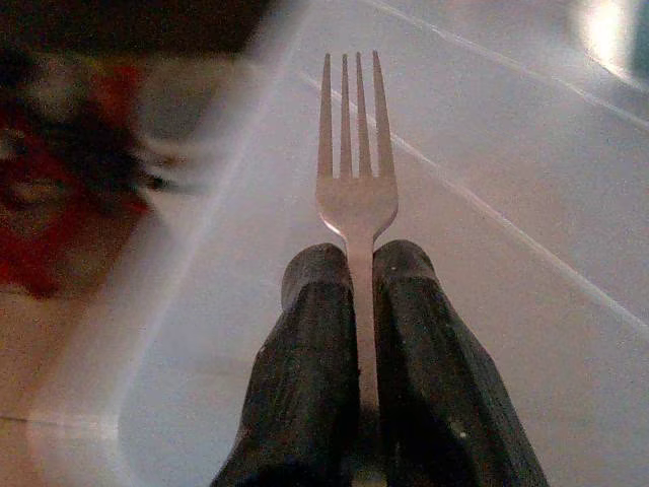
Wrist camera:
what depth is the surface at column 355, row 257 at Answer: ~0.099m
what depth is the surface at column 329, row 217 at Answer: ~0.110m
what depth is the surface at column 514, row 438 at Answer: ~0.056m
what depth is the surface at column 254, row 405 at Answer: ~0.060m
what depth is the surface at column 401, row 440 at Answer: ~0.065m
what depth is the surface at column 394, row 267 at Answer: ~0.085m
